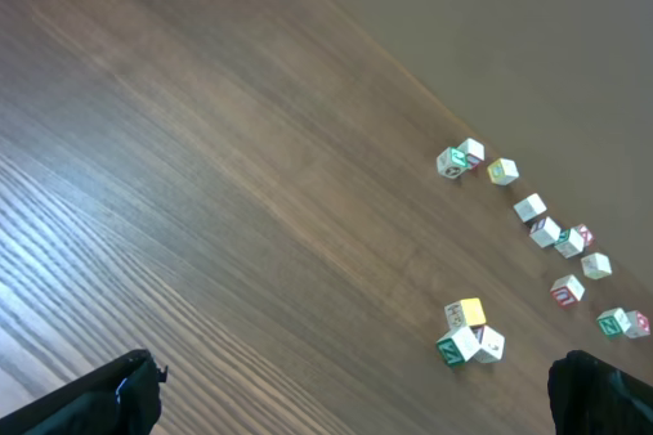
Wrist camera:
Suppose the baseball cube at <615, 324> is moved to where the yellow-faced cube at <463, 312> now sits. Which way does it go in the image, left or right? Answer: left
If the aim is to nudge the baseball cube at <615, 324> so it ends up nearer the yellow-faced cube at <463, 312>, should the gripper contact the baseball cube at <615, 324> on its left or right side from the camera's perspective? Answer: right
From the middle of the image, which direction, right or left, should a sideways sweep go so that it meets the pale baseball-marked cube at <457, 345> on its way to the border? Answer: right
